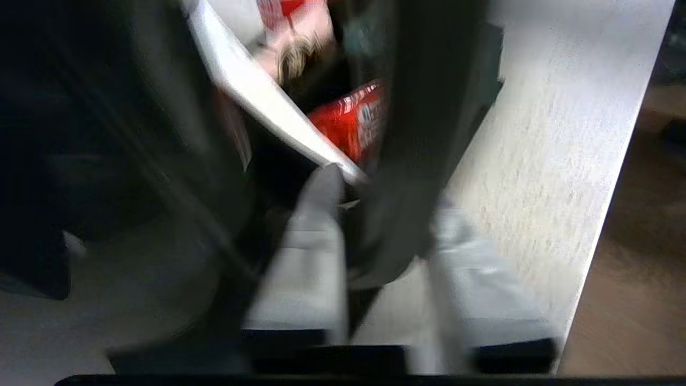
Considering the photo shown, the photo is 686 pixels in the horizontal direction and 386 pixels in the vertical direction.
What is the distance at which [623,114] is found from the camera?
23.5 cm

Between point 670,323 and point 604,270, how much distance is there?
17.6 centimetres

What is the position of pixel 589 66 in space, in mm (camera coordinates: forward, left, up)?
(260, -186, 99)

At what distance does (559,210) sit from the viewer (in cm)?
20.6

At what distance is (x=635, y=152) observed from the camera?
3.567ft

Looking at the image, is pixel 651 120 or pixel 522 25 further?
pixel 651 120

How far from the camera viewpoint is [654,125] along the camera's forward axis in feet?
3.540

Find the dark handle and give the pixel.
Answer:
[412, 160]

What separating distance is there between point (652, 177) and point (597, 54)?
1066 mm

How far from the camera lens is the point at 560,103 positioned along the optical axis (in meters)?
0.245

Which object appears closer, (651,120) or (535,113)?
(535,113)

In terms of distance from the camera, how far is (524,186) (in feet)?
0.710

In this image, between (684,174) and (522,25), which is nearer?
(522,25)

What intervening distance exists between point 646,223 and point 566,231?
1.061 m

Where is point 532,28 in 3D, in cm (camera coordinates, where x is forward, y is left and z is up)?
(28.7, -15.8, 14.1)

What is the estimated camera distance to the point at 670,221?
3.171ft

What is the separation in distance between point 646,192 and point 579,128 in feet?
3.517

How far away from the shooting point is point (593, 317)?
2.872 feet
